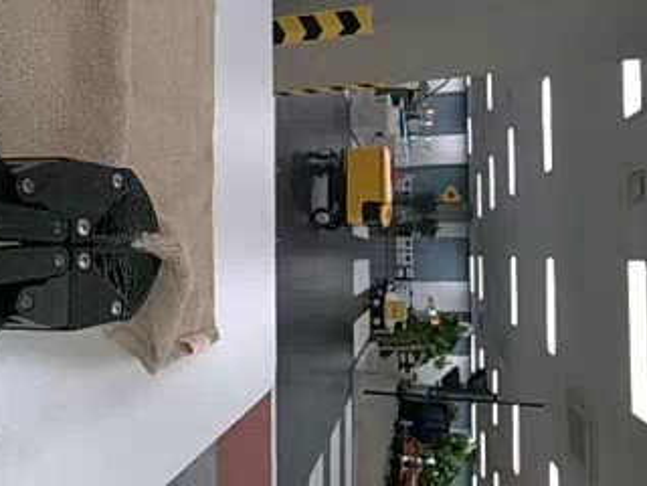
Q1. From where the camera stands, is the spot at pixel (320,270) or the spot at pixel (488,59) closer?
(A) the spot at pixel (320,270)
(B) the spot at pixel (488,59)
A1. (B) the spot at pixel (488,59)

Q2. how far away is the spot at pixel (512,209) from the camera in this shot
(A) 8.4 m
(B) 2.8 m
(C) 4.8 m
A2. (A) 8.4 m

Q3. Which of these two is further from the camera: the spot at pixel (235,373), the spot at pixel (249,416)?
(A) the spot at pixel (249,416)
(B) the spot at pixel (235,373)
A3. (A) the spot at pixel (249,416)

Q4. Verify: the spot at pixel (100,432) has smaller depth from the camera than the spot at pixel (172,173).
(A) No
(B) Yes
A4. (B) Yes

